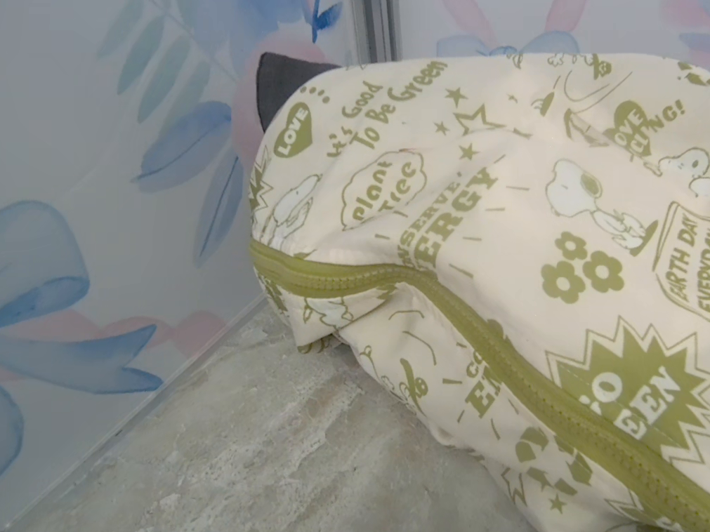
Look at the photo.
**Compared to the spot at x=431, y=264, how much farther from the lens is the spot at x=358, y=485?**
2.2 inches

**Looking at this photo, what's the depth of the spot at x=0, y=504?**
12.3 inches

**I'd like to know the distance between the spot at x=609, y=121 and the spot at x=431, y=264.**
5.9 inches

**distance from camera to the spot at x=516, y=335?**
6.3 inches

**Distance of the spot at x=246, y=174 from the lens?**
16.4 inches

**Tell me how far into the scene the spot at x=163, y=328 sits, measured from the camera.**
15.0 inches

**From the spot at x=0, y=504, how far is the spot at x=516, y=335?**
12.3 inches

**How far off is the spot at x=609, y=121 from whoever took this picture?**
9.7 inches

